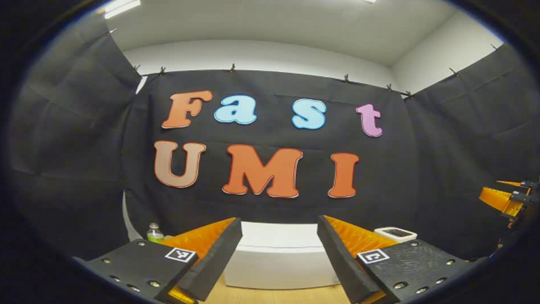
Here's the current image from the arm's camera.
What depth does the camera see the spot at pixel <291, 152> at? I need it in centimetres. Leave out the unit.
89.7
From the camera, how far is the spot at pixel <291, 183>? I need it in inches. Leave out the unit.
34.2
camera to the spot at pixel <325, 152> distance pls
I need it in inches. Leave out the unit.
34.9
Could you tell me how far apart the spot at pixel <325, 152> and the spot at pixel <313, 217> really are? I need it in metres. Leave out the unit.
0.379
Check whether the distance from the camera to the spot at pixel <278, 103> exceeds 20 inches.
yes
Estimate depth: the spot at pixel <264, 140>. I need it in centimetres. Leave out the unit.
91.7
